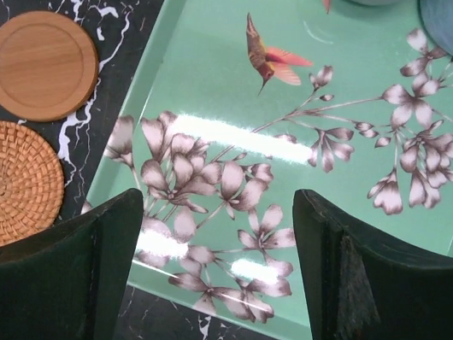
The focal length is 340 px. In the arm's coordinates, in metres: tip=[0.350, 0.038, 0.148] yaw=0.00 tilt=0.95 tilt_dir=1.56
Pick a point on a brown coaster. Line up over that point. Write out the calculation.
Brown coaster: at (11, 170)
Where the gripper would land: (219, 188)
Gap right in the image ≈ -0.167 m
Gap up in the image ≈ 0.014 m
Image right, in the arm's axes = (cos(yaw), sin(yaw)) = (cos(0.00), sin(0.00)) = (1.000, 0.000)
Image up, in the arm's axes = (-sin(yaw), cos(yaw)) = (0.000, 1.000)
Move = gap right × image right + gap up × image up = -0.167 × (1.000, 0.000) + 0.014 × (0.000, 1.000) = (-0.167, 0.014) m
New position = tip + move = (0.350, 0.038) + (-0.167, 0.014) = (0.183, 0.052) m
Distance to move = √((-0.167)² + 0.014²) = 0.168 m
Lined up before moving (within 0.02 m)? 0.168 ≥ 0.02, so no
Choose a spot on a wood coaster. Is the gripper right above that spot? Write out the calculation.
Wood coaster: at (40, 59)
Where the gripper would land: (219, 188)
Gap right in the image ≈ -0.146 m
Gap up in the image ≈ 0.104 m
Image right, in the arm's axes = (cos(yaw), sin(yaw)) = (cos(0.00), sin(0.00)) = (1.000, 0.000)
Image up, in the arm's axes = (-sin(yaw), cos(yaw)) = (0.000, 1.000)
Move = gap right × image right + gap up × image up = -0.146 × (1.000, 0.000) + 0.104 × (0.000, 1.000) = (-0.146, 0.104) m
New position = tip + move = (0.350, 0.038) + (-0.146, 0.104) = (0.204, 0.142) m
Distance to move = √((-0.146)² + 0.104²) = 0.179 m
Lined up (within 0.02 m)? 0.179 ≥ 0.02, so no
